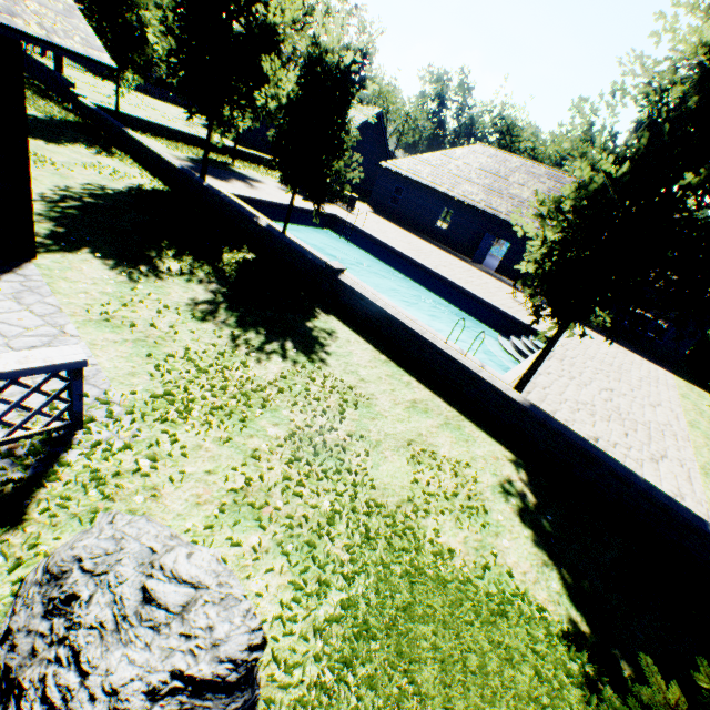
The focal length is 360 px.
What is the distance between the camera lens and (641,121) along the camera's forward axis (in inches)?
226

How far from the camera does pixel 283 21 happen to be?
1187 cm

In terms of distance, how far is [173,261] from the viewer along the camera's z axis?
334 inches

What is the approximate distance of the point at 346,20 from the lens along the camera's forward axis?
9.05 metres

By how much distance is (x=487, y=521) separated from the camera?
5.14 metres

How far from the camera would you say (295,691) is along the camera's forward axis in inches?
113

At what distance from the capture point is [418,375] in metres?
8.24

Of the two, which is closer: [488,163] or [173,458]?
[173,458]

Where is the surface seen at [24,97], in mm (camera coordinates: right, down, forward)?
(-4972, -3885, 5348)

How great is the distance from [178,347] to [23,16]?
4.34 meters

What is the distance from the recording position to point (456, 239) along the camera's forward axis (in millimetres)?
27562

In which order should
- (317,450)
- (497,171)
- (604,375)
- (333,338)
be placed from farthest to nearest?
1. (497,171)
2. (604,375)
3. (333,338)
4. (317,450)

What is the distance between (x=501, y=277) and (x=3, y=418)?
26.6 m

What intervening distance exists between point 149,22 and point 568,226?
21.0m

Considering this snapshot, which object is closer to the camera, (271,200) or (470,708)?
(470,708)

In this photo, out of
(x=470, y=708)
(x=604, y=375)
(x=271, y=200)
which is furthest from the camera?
(x=271, y=200)

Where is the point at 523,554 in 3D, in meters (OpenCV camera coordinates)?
(2.34, 2.77, 4.93)

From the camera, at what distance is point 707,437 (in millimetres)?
12148

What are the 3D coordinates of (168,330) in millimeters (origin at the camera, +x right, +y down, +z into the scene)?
(-3283, -438, 6234)

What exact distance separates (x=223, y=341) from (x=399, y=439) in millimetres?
3656

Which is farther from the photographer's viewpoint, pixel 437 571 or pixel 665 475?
pixel 665 475

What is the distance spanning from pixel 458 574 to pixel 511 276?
2492 centimetres

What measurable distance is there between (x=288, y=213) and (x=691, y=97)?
389 inches
